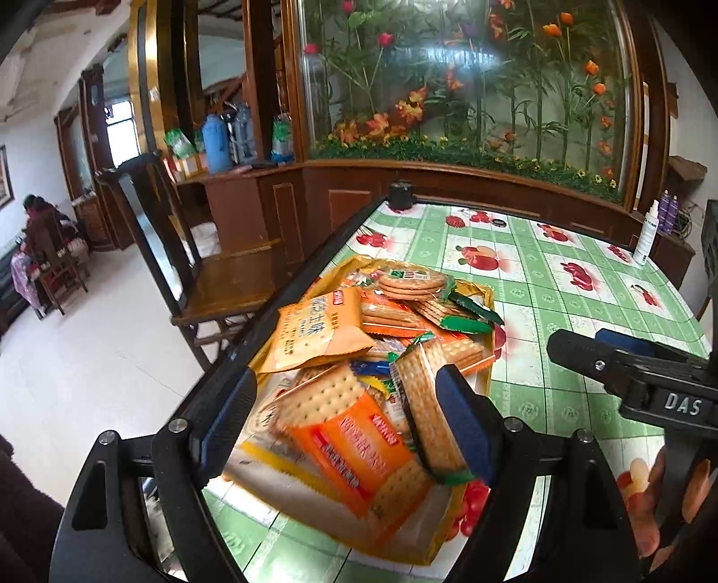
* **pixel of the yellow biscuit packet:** [314, 334]
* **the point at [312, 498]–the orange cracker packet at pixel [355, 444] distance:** 5.8 centimetres.
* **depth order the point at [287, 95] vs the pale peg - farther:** Not found.
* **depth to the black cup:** 59.2 centimetres.
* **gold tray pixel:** [487, 294]
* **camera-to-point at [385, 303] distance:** 26.6 centimetres.
